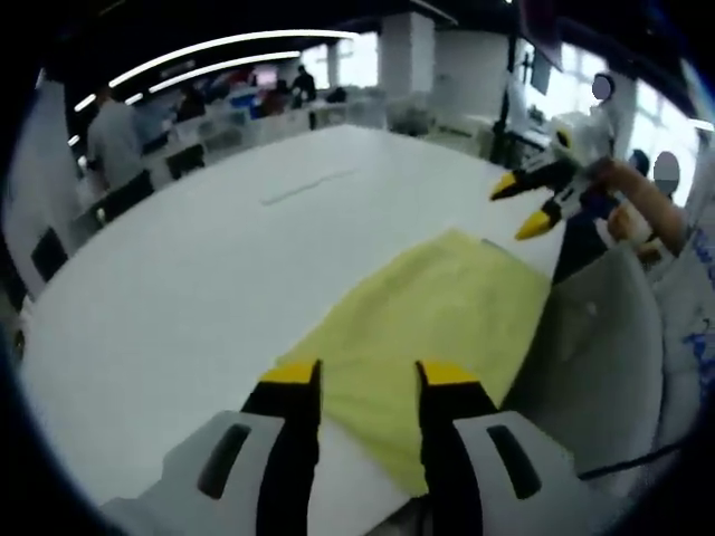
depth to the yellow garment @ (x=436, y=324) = 271 mm.
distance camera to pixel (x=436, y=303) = 294 mm.
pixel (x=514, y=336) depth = 247 mm.
